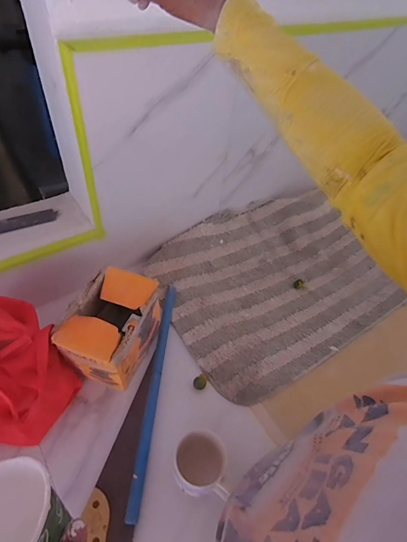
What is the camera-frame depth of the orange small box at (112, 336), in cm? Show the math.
Opposite edges: (140, 274), (85, 377)
True span parallel to the image plane ≈ 23.0 cm
Apparent span = sqrt((140 - 85)^2 + (377 - 274)^2) = 117 px
Focal length ≈ 320 px
Distance = focal length * true span / apparent span = 320 * 23.0 / 117 = 62.9 cm
